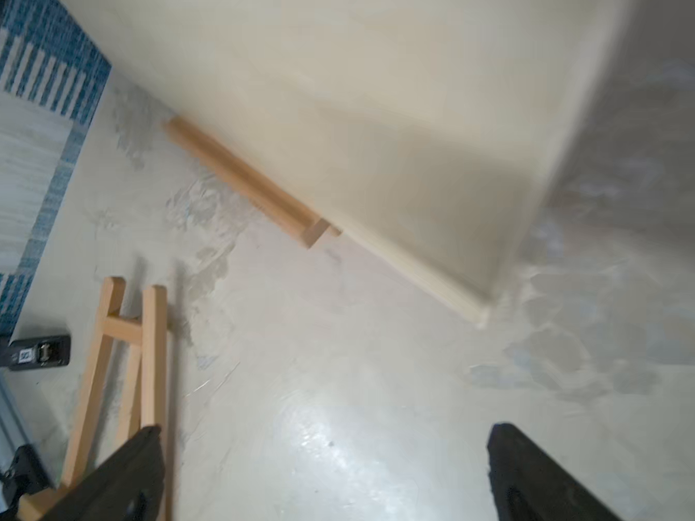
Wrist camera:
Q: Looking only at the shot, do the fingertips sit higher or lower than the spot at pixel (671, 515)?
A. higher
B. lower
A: A
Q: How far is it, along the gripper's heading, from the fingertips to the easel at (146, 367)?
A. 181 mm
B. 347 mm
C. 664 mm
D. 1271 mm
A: A
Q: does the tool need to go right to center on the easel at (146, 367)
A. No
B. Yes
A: A
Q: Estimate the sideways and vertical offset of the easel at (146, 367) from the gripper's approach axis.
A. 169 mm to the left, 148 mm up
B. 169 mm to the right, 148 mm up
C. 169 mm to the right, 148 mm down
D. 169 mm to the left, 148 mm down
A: D
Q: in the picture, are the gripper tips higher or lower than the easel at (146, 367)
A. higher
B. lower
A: B
